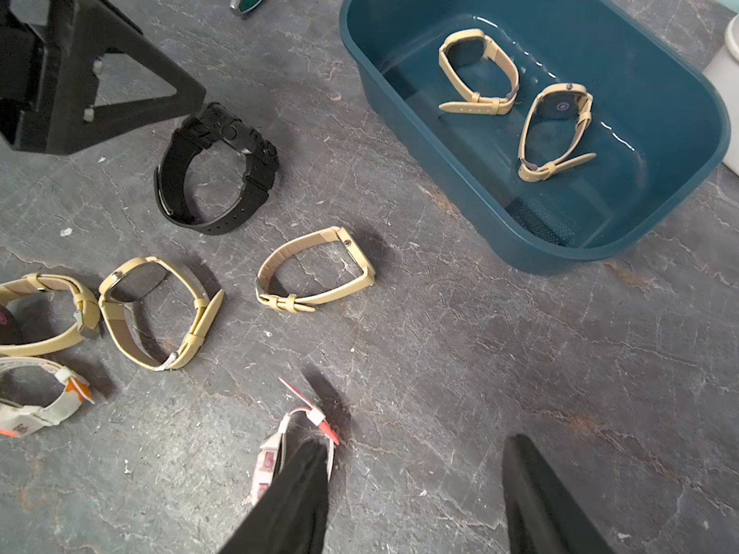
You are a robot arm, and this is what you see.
Query: Estimate the sideways and vertical offset of the dark teal storage box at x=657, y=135 from the gripper's line of sight. I need it in cm.
Result: Go 17.4 cm to the right and 5.0 cm up.
Query: If I wanted my jaws lined up with the beige square-faced watch at x=297, y=305, how far would I slide sideways? I need it in cm.
Result: Close to 7.5 cm to the left.
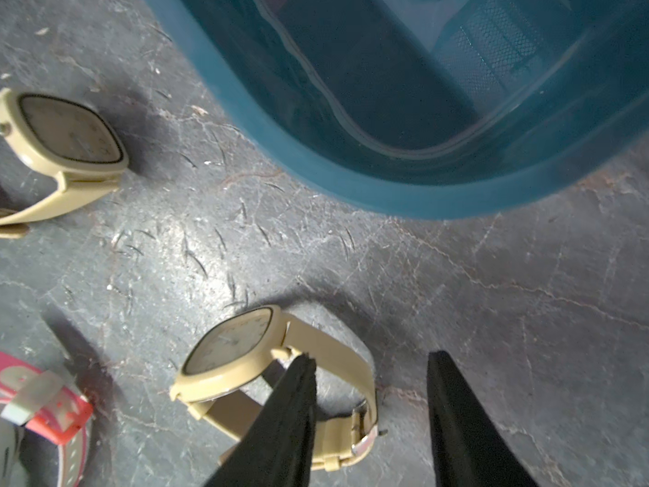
Query: Estimate the sideways and vertical offset of the pink-and-white watch at x=38, y=403 from the gripper's line of sight. I need it in cm.
Result: Go 12.5 cm to the left and 2.6 cm down.
Query: If I wanted my jaws lined up with the beige square-faced watch at x=62, y=140, how far would I slide sideways? I need it in cm.
Result: Close to 10.6 cm to the left.
